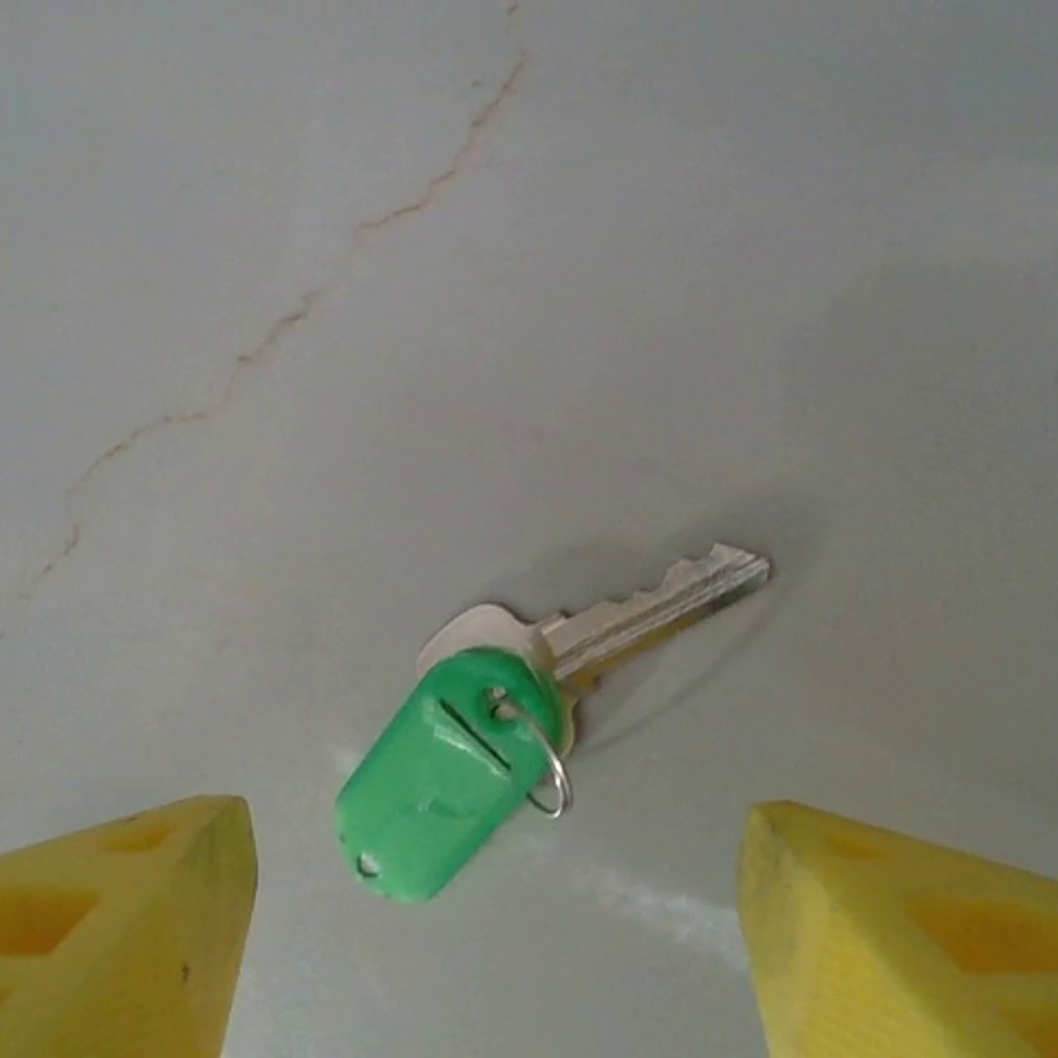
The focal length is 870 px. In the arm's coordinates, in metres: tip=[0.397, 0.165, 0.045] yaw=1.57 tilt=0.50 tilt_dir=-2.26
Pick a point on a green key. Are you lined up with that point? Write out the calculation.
Green key: pixel (477, 732)
Spot straight below the gripper: (572, 749)
Gap right in the image ≈ -0.014 m
Gap up in the image ≈ 0.001 m
Image right, in the arm's axes = (cos(yaw), sin(yaw)) = (cos(1.57), sin(1.57)) = (0.001, 1.000)
Image up, in the arm's axes = (-sin(yaw), cos(yaw)) = (-1.000, 0.001)
Move = gap right × image right + gap up × image up = -0.014 × (0.001, 1.000) + 0.001 × (-1.000, 0.001) = (-0.001, -0.014) m
Goal = tip + move = (0.397, 0.165) + (-0.001, -0.014) = (0.396, 0.151) m
Length of the move = √((-0.001)² + (-0.014)²) = 0.014 m
Lined up (within 0.02 m)? 0.014 < 0.02, so yes
